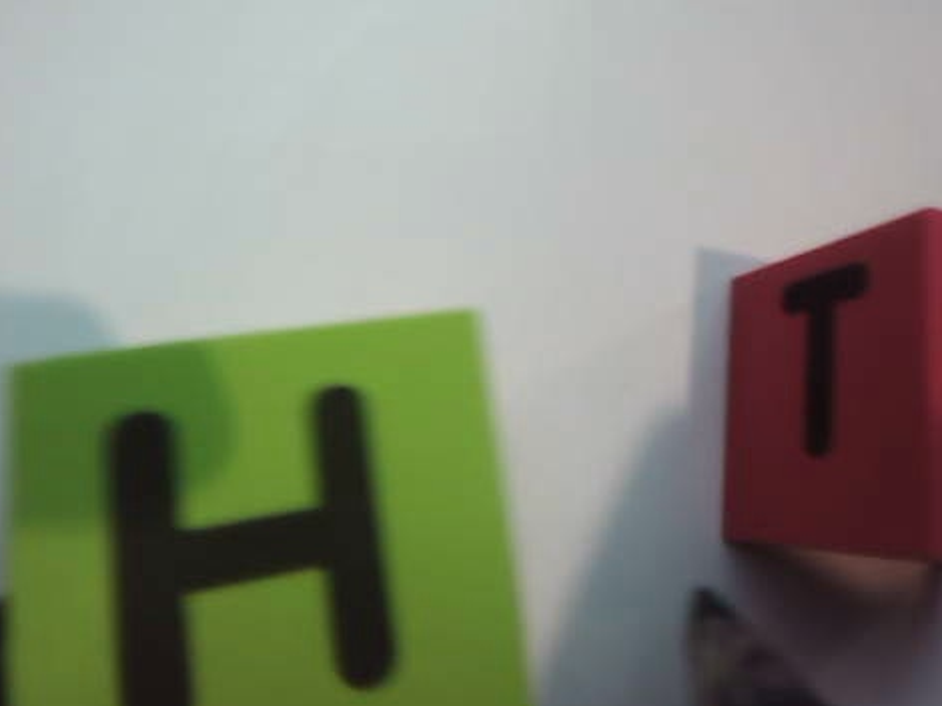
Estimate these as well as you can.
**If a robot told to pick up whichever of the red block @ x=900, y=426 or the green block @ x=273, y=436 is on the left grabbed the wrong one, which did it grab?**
the red block

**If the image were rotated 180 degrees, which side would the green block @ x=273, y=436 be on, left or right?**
right

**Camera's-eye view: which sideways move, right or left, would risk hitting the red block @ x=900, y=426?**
right

